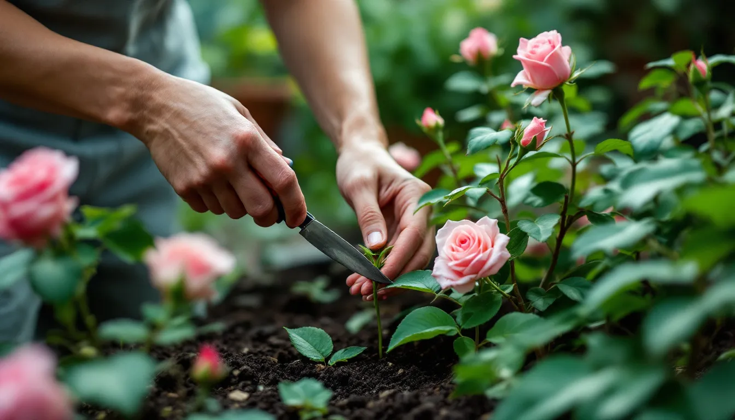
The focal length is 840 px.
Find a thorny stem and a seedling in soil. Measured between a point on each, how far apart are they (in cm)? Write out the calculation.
Thorny stem: at (559, 240), depth: about 64.7 cm
Seedling in soil: at (378, 264), depth: about 67.2 cm
Difference in the image plane: about 14.0 cm
Depth difference = 67.2 - 64.7 = 2.5 cm
Straight-line distance = sqrt(difference in the image plane^2 + depth difference^2) = sqrt(14.0^2 + 2.5^2) = 14.2 cm
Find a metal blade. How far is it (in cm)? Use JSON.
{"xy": [341, 251], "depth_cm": 67.5}
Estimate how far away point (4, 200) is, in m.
0.47
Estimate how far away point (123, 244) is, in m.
0.53
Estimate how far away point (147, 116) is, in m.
0.66
